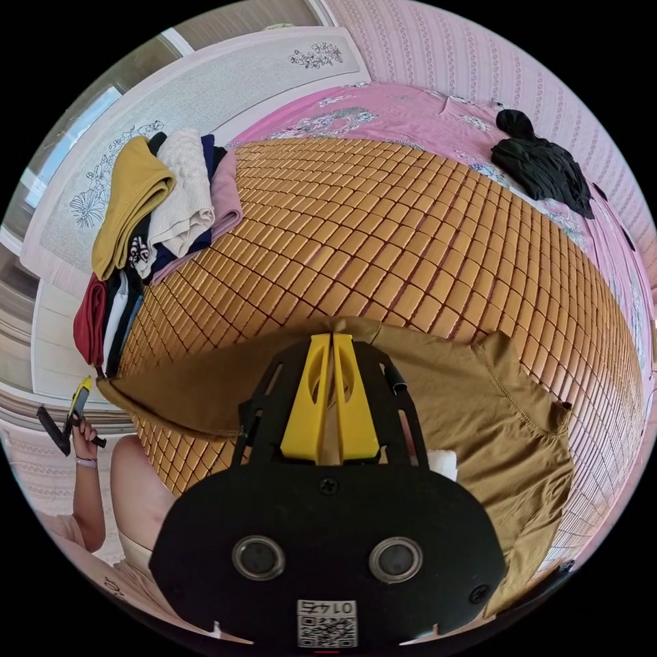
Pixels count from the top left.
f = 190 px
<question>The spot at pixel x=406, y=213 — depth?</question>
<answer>0.22 m</answer>
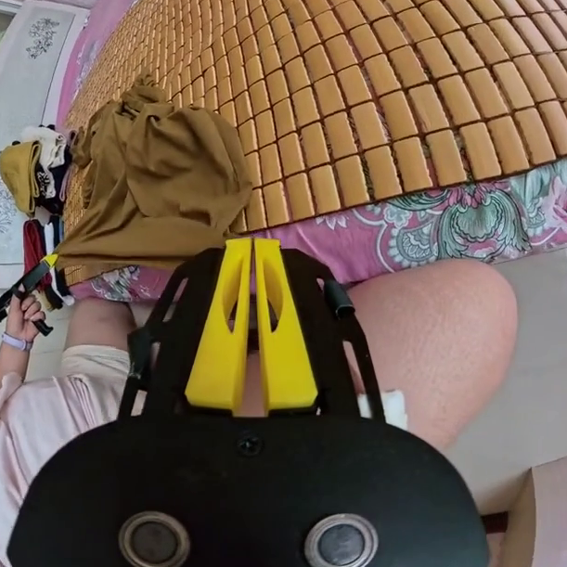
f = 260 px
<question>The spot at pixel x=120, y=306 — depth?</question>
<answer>0.55 m</answer>
